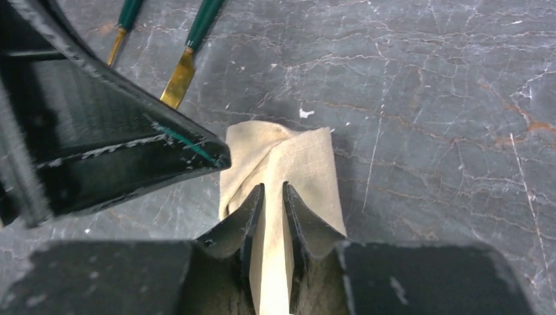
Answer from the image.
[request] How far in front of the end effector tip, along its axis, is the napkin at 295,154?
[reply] 2.0cm.
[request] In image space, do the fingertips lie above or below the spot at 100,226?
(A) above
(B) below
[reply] (A) above
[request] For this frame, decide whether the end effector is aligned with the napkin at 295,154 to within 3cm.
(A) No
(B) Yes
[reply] (B) Yes
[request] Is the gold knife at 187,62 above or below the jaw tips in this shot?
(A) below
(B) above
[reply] (B) above
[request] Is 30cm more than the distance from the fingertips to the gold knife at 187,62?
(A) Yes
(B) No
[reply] (A) Yes
